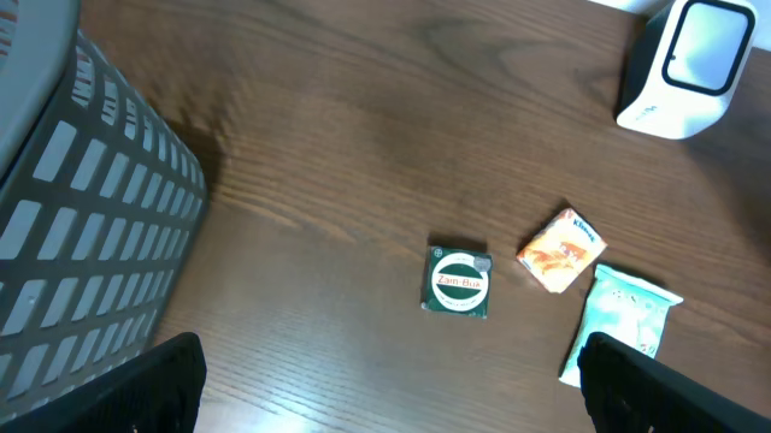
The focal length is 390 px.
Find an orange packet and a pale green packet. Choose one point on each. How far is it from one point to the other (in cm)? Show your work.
Orange packet: pixel (566, 247), depth: about 39.3 cm
Pale green packet: pixel (628, 302), depth: about 39.0 cm
Difference in the image plane: about 8.3 cm
Depth difference = 39.3 - 39.0 = 0.3 cm
Straight-line distance = sqrt(difference in the image plane^2 + depth difference^2) = sqrt(8.3^2 + 0.3^2) = 8.3 cm
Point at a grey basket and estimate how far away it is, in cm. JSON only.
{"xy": [103, 188], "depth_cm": 20.6}
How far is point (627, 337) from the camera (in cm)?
38.3
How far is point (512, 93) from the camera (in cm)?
44.6
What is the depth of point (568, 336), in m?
0.409
